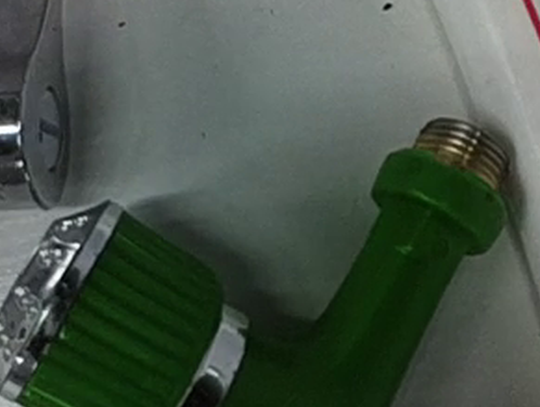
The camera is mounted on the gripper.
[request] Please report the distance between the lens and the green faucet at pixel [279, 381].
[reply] 107 mm
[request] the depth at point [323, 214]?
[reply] 137 mm
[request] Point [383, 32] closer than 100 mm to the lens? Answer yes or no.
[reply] No
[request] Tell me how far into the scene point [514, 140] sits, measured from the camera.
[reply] 133 mm
